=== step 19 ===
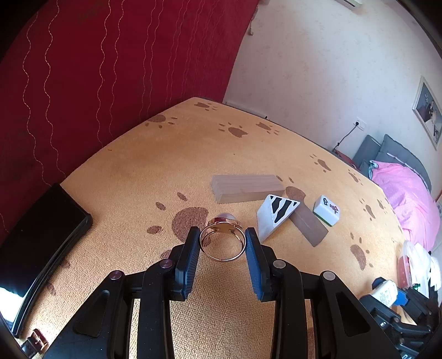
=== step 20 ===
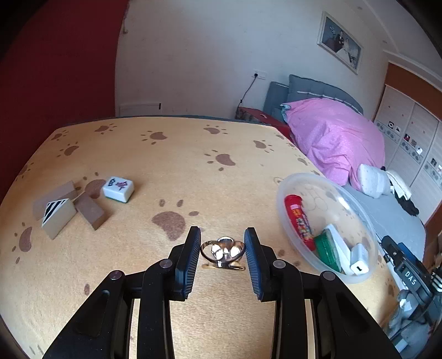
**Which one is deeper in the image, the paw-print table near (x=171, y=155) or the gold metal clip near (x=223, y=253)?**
The paw-print table, I'd say.

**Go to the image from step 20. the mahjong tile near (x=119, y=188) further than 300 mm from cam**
No.

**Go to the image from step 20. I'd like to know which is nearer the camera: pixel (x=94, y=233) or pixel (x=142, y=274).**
Pretty sure it's pixel (x=142, y=274).

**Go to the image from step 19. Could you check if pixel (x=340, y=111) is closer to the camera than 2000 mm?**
Yes.

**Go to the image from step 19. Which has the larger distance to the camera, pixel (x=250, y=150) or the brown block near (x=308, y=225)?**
Pixel (x=250, y=150) is more distant.

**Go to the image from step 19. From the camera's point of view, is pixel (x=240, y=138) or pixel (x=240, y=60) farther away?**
I think pixel (x=240, y=60).

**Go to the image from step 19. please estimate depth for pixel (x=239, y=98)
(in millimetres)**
Close to 1425 mm.

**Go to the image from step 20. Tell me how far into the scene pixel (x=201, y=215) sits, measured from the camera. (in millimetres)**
Roughly 223 mm from the viewpoint.

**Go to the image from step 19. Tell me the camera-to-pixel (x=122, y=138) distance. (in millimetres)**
Roughly 211 mm.

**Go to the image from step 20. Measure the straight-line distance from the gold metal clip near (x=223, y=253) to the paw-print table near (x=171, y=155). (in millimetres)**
approx 247 mm

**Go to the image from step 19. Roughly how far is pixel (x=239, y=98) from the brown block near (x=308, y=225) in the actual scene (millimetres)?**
It's about 1526 mm.

